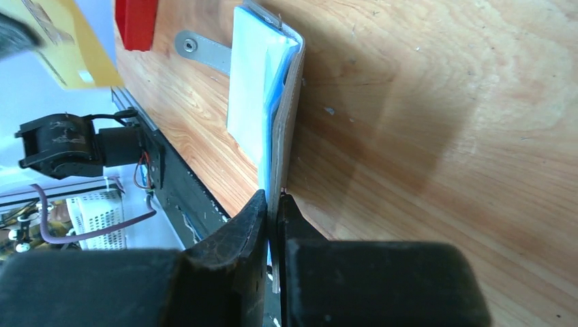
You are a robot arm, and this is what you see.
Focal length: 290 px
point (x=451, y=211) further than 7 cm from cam Yes
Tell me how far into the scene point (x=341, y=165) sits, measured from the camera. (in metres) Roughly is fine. 0.16 m
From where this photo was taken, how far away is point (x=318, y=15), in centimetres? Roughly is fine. 16 cm
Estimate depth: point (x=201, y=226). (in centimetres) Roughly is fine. 35 cm
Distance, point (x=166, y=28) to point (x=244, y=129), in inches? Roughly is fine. 9 in
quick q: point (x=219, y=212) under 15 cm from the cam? No
